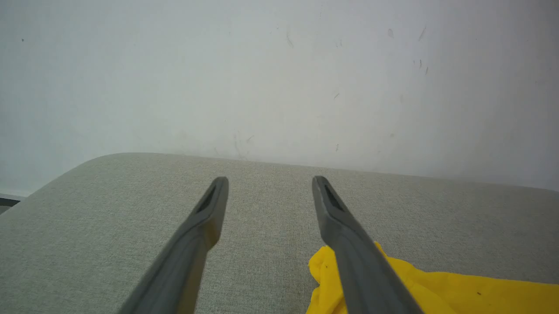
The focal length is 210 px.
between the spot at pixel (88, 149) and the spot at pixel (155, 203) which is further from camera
spot at pixel (88, 149)
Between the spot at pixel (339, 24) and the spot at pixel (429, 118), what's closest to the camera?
spot at pixel (339, 24)
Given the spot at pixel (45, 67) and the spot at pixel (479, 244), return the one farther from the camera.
spot at pixel (45, 67)
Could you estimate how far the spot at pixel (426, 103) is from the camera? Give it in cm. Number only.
48.6
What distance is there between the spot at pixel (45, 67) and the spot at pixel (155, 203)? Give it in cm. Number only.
55.6
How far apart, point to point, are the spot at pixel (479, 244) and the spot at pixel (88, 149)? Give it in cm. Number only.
90.4
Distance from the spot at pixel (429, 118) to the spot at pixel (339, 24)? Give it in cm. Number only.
30.2
